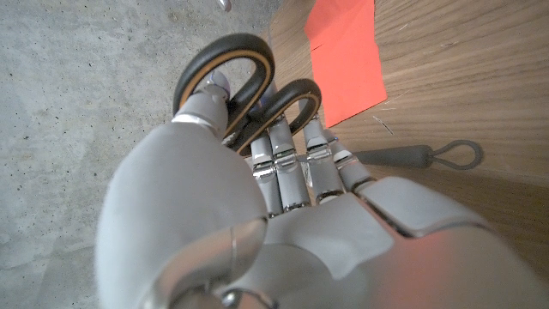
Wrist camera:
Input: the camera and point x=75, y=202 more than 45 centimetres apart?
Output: Yep
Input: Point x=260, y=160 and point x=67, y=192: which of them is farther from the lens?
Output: Point x=67, y=192
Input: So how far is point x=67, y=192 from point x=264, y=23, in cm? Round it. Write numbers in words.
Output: Ninety-one centimetres
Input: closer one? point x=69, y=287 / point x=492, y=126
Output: Point x=492, y=126
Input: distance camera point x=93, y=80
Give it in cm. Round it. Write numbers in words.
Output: Sixty-two centimetres
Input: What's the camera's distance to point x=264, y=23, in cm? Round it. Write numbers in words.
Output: Seventy-eight centimetres
